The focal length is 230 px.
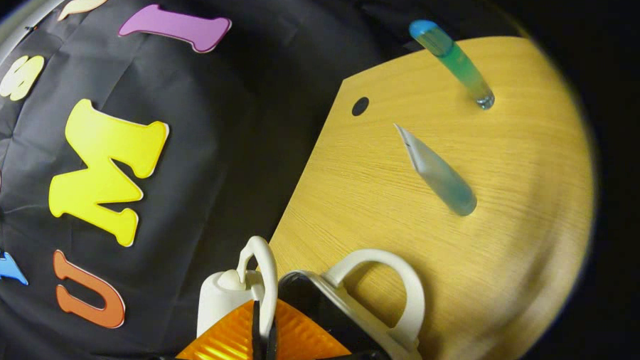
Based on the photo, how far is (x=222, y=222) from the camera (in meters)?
0.46

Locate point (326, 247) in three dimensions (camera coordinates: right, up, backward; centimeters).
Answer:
(1.5, -12.8, -36.3)

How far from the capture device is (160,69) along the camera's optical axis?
361 mm

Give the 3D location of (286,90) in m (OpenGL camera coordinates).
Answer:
(-0.067, 0.242, -0.497)

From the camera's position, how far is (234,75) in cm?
43.9

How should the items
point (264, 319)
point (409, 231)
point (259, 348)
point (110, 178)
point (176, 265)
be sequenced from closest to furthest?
point (259, 348) → point (264, 319) → point (409, 231) → point (110, 178) → point (176, 265)

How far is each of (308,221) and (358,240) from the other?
15.5cm

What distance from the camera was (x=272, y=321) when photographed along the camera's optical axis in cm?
9.4

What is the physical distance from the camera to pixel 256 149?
484 millimetres

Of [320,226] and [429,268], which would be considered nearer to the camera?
[429,268]

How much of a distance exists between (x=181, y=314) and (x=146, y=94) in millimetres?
658

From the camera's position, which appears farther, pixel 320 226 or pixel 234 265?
pixel 234 265

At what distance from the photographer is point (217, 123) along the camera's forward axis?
437mm

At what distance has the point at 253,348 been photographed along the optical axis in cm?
7.0

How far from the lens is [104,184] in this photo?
330mm

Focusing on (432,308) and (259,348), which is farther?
(432,308)

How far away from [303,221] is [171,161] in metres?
0.32

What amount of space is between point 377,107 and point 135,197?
554mm

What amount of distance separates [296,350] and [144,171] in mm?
487

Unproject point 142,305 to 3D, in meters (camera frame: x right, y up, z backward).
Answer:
(-0.462, -0.387, -0.376)

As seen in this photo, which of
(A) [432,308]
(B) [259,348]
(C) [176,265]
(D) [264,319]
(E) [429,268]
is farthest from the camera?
(C) [176,265]

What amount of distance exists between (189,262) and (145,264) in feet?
0.39

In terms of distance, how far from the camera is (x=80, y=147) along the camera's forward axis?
29.1 centimetres
